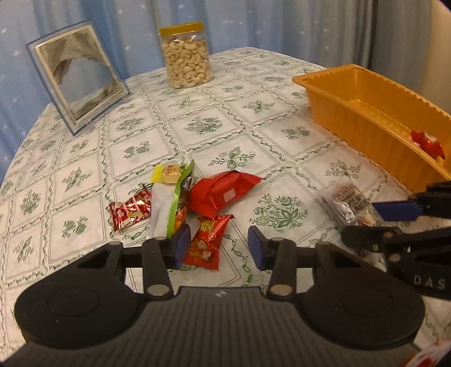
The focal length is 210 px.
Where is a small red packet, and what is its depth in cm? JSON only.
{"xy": [207, 246], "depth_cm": 15.2}
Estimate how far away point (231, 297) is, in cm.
5.8
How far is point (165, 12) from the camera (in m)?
0.495
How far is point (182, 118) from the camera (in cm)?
31.3
